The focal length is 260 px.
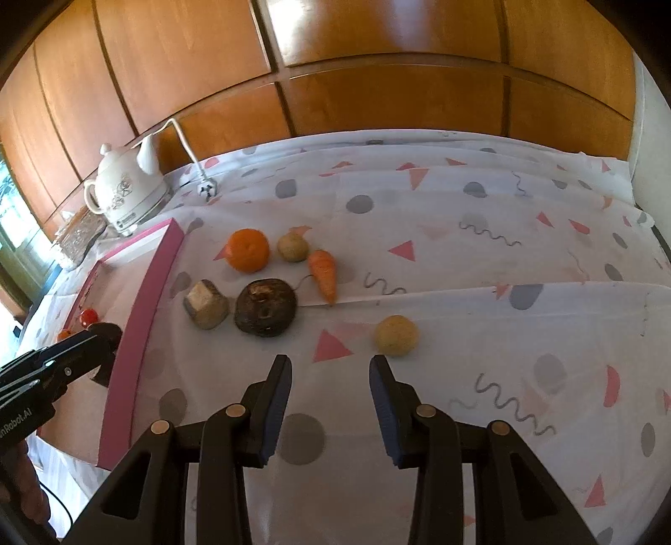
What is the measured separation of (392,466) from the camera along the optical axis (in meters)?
0.112

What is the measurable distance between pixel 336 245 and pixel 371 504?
20.7 cm

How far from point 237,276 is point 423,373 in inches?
7.07

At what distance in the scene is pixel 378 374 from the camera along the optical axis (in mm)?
103

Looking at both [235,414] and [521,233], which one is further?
[521,233]

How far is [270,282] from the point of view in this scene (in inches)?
7.31

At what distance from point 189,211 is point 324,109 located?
0.912 ft

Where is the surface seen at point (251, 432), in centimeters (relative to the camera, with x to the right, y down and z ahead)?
(-2.5, 4.4, 7.0)

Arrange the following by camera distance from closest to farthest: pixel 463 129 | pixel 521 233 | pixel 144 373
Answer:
pixel 144 373 < pixel 521 233 < pixel 463 129

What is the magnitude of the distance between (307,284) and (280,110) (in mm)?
359

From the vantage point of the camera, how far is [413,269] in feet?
0.666

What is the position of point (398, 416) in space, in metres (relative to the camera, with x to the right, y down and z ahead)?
(0.022, 0.040, 0.075)

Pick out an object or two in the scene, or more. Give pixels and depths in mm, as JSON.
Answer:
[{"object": "counter", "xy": [461, 251], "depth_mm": 206}]

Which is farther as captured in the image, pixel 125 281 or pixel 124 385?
pixel 125 281

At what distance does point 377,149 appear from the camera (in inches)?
13.97

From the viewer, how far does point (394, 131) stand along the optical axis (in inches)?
14.16

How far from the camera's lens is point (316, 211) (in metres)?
0.277

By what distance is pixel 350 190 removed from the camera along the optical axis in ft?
0.941
